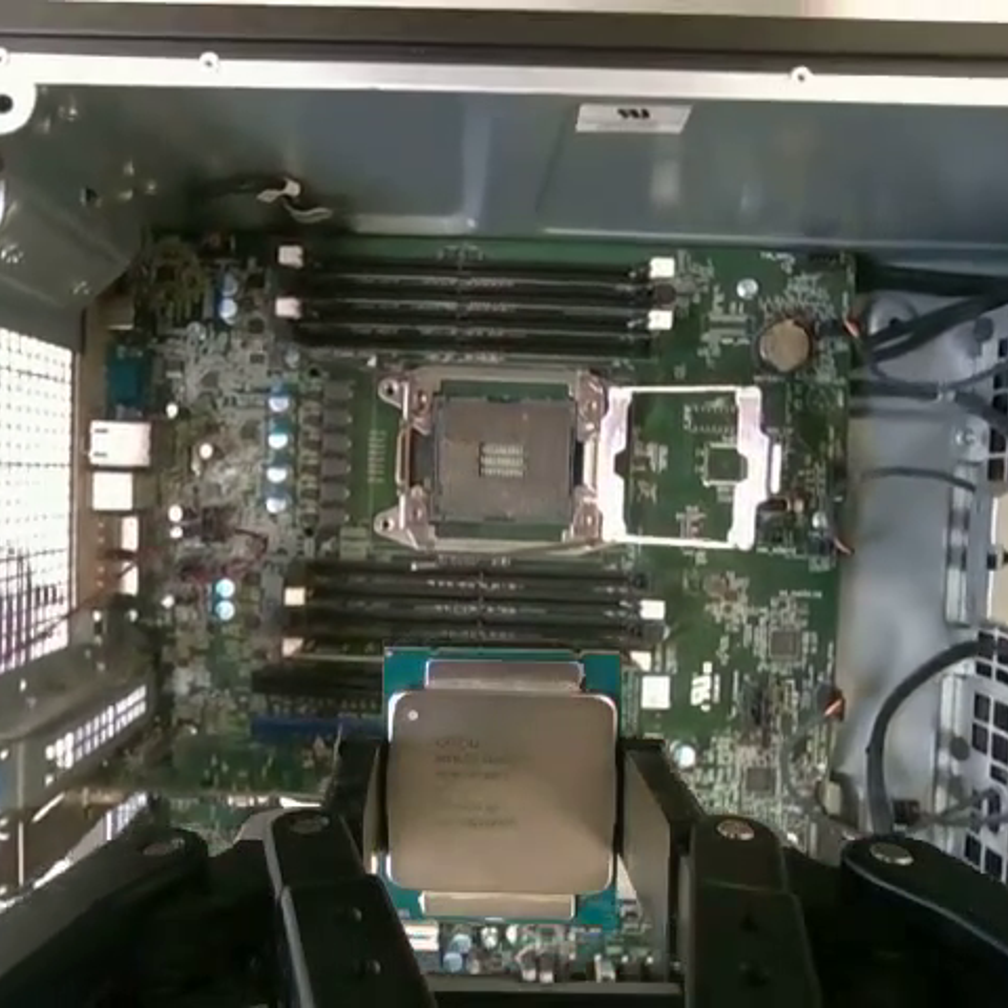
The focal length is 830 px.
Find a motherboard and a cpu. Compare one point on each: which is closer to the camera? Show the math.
Motherboard: pixel (750, 633), depth ≈ 34.8 cm
Cpu: pixel (502, 788), depth ≈ 15.6 cm
Compare the depths: 15.6 < 34.8
Answer: cpu
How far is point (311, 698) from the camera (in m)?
0.350
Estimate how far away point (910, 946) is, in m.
0.103
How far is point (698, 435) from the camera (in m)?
0.344
